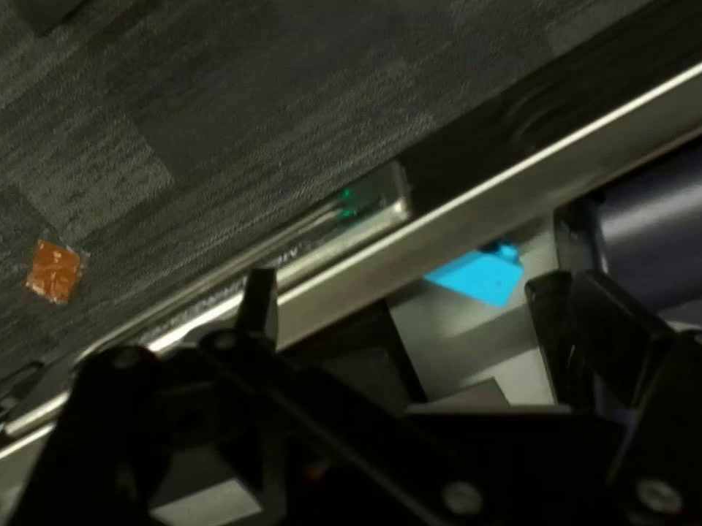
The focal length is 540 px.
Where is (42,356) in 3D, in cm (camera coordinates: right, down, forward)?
(-82.2, 24.9, 139.7)

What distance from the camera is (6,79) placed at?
108.4 cm

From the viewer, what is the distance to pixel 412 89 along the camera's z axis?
43.14 inches

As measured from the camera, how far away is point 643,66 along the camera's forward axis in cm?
17.0

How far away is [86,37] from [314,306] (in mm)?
1106

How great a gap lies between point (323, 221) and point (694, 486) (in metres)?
0.152

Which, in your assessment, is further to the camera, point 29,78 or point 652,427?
point 29,78

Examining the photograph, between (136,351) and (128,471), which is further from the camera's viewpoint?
(136,351)

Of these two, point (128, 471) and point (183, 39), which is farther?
point (183, 39)

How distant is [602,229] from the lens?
19.4cm

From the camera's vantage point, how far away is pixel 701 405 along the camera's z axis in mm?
91

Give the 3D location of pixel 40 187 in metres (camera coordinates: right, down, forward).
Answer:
(-0.703, -0.172, 1.188)

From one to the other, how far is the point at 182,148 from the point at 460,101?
593mm

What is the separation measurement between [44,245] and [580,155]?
1.355m

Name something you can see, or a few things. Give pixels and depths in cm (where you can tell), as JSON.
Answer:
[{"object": "blue block", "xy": [480, 276]}, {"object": "carpet", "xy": [186, 88], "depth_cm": 108.8}, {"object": "orange packet", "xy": [54, 269], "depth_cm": 128.2}]

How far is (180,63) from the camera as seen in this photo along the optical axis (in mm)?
1066

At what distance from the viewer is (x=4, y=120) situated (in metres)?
1.122

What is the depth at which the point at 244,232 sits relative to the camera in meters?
1.236
